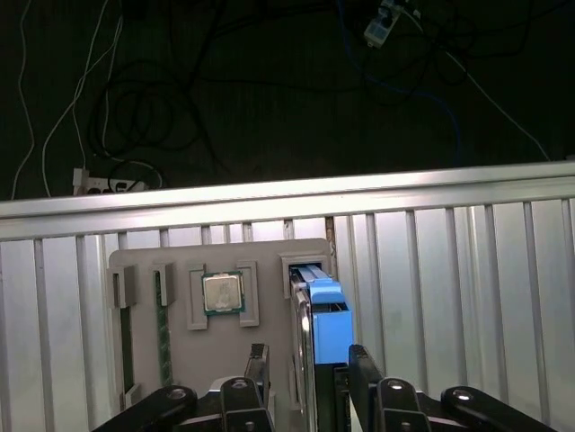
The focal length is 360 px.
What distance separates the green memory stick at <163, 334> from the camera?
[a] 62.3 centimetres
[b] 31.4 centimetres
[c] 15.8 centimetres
[b]
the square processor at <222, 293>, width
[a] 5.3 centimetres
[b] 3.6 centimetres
[b]
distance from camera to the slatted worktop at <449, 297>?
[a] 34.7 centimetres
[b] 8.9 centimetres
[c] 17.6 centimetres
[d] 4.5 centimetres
[a]
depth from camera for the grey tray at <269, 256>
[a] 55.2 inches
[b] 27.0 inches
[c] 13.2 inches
[c]
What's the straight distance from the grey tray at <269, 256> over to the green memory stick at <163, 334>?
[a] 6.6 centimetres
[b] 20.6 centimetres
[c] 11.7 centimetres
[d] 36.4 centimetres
[c]
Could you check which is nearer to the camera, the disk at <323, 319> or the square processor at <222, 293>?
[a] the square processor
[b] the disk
[b]
